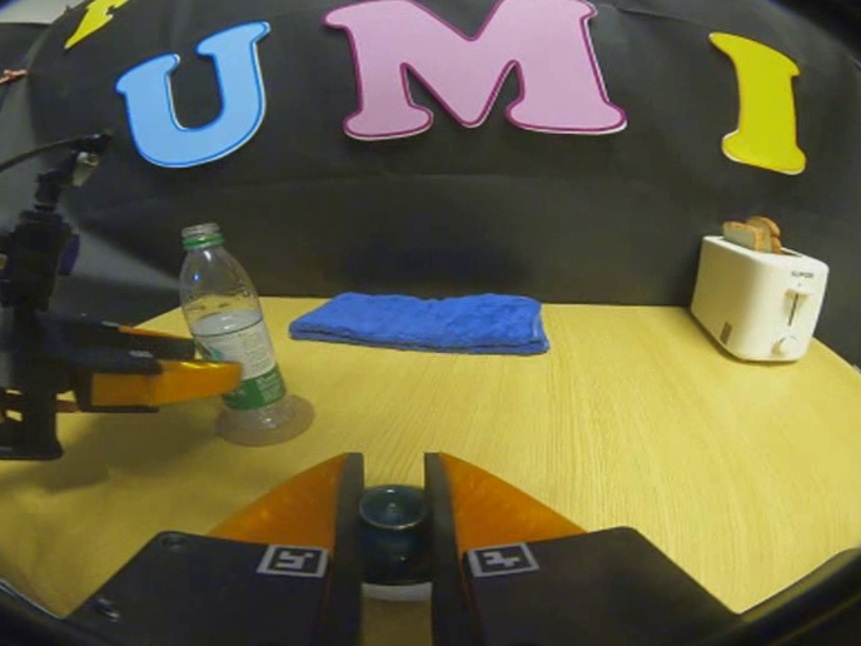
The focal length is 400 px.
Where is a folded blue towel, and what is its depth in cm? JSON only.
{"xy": [423, 321], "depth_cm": 55.0}
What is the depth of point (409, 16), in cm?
42.0
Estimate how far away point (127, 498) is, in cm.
24.9
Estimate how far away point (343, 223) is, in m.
0.61
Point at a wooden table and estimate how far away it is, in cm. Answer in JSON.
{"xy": [653, 452], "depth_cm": 27.0}
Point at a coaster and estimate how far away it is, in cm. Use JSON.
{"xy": [263, 420], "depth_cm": 34.7}
